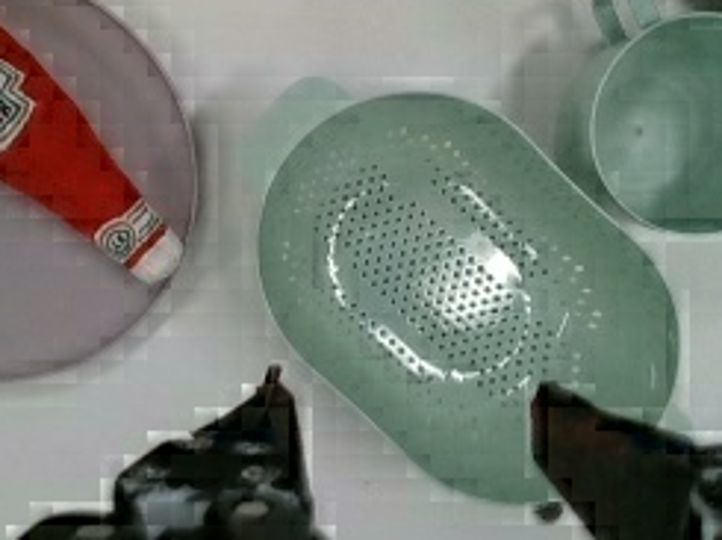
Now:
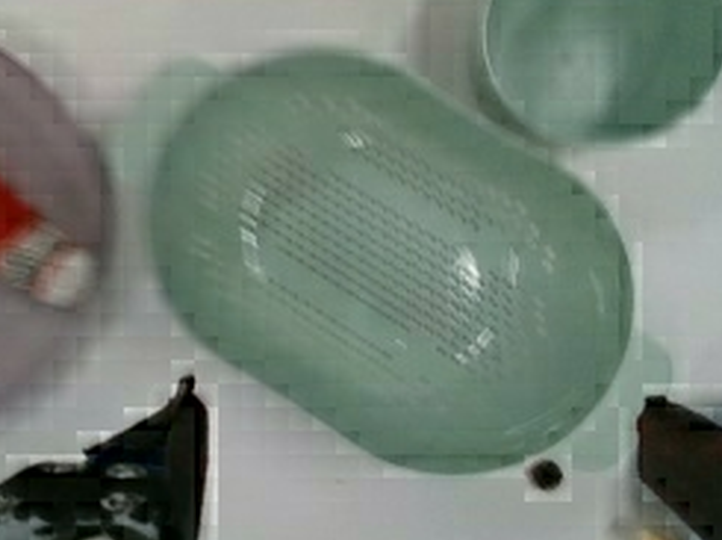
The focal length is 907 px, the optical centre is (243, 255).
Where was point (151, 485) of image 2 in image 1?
on the gripper
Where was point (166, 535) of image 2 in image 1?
on the gripper
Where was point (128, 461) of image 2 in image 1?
on the gripper
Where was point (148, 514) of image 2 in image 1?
on the gripper
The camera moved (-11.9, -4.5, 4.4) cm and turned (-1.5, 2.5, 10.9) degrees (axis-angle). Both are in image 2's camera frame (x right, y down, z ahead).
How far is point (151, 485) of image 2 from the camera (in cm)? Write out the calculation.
In image 1: it moves with the camera, so can't triangulate
Depth ≈ 11.9 cm
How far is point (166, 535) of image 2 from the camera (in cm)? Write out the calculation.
In image 1: it moves with the camera, so can't triangulate
Depth ≈ 11.2 cm
